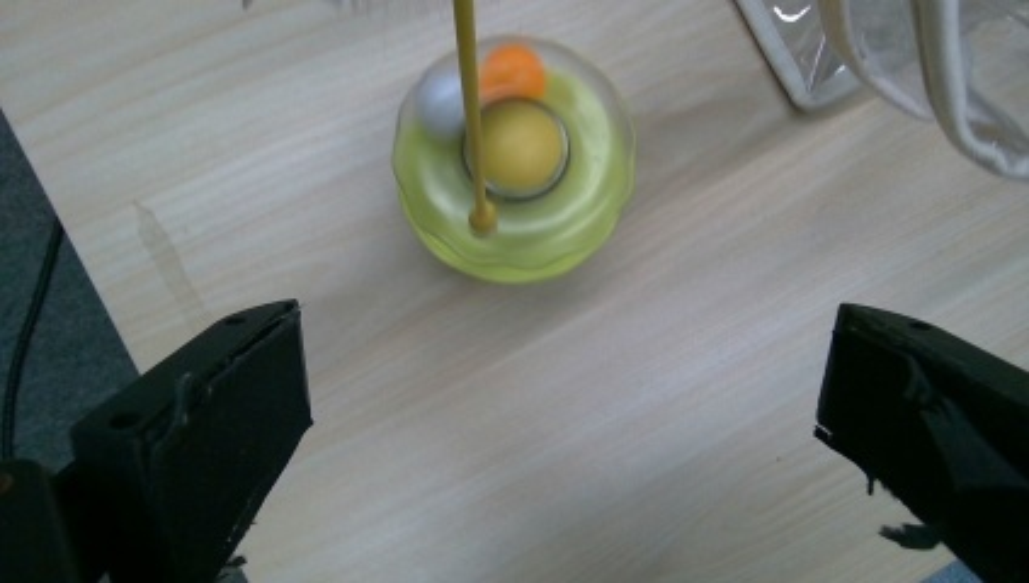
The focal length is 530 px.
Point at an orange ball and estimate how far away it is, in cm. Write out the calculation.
Location: (513, 76)
Endpoints: (510, 44), (513, 95)
Apparent span = √((513 - 510)² + (95 - 44)²) = 51 px
True span ≈ 1.9 cm
Depth = focal length · true span / apparent span = 530 · 1.9 / 51 = 19.7 cm
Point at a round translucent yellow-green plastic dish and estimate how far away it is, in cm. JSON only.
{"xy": [554, 227], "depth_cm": 18.0}
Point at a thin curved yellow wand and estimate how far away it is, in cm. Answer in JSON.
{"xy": [484, 212], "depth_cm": 16.9}
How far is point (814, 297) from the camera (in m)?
0.249
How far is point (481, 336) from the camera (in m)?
0.234
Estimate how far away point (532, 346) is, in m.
0.236
